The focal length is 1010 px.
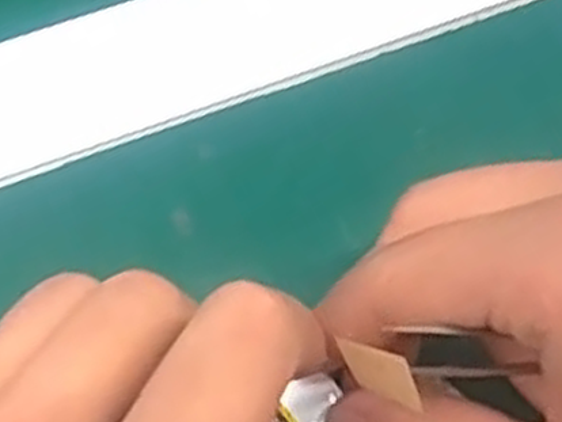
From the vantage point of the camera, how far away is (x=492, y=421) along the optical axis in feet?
0.68

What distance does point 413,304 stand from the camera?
19.6 centimetres

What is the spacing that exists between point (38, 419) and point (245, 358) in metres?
0.04

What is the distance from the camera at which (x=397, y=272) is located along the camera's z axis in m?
0.20

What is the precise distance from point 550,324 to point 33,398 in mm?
88

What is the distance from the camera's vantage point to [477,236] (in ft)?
0.61

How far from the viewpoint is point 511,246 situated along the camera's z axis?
18.1 cm

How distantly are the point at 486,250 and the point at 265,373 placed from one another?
1.82 inches

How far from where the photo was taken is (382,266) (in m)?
0.20

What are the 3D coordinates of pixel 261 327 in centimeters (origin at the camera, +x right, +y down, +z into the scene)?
(-0.3, 2.0, 17.3)

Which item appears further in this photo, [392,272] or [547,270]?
[392,272]

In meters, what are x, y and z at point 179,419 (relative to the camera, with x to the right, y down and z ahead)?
(-0.016, 0.033, 0.161)

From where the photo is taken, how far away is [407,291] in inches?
7.74

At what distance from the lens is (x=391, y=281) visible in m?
0.20

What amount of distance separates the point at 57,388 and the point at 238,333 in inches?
1.30

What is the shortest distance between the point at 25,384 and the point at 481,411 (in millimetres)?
92

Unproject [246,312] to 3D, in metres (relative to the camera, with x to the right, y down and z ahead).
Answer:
(-0.006, 0.018, 0.175)

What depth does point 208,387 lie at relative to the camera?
16.4 cm

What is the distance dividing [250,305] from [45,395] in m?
0.04
